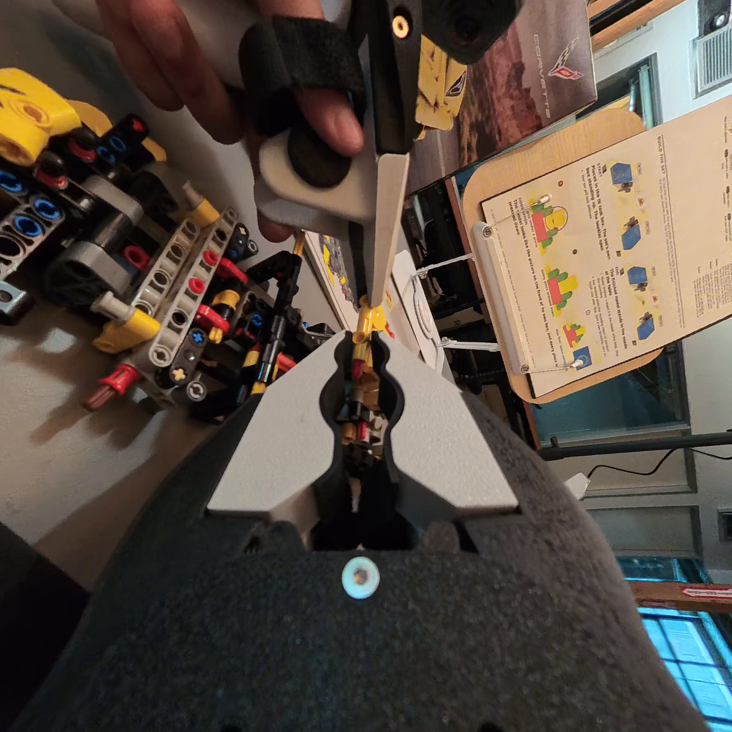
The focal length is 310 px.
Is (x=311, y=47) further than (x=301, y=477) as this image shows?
Yes

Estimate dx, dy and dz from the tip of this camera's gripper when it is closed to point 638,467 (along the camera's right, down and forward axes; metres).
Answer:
(3.456, 1.302, 3.738)

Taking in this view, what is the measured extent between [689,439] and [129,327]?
2.802ft

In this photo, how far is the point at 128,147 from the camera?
109mm

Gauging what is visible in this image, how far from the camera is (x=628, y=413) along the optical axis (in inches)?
152.95

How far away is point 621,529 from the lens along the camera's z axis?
428.7 centimetres

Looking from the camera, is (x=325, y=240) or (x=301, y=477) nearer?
(x=301, y=477)

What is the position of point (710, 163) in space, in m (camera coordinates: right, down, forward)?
(0.437, -0.257, 0.390)

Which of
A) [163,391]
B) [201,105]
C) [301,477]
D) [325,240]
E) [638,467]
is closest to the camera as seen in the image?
[301,477]

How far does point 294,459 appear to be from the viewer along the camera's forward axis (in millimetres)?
74

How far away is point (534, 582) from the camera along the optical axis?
0.161 feet

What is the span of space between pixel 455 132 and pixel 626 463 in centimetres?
505.0

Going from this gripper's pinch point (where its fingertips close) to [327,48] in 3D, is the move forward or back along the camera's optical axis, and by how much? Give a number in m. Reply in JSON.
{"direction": "back", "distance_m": 0.046}

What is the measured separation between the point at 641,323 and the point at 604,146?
23.9 centimetres

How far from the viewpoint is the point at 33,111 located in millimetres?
79

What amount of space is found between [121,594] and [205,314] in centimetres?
9.2

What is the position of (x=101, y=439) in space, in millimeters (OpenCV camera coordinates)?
(-87, 24, 101)

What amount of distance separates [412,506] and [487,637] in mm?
28

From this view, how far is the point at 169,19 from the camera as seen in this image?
4.05 inches

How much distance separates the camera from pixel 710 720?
13.302ft

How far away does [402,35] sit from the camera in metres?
0.108

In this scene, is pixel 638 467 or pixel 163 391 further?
pixel 638 467

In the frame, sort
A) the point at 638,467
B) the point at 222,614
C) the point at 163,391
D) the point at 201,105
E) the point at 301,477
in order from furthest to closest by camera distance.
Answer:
the point at 638,467 > the point at 201,105 > the point at 163,391 > the point at 301,477 > the point at 222,614

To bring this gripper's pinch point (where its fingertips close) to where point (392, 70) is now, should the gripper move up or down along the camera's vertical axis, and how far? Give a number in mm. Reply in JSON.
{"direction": "up", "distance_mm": 93}

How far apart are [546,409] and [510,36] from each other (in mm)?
4304

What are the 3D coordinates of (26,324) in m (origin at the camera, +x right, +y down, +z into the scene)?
(-0.102, -0.012, 0.092)

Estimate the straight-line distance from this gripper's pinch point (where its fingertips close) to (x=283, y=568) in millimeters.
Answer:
113
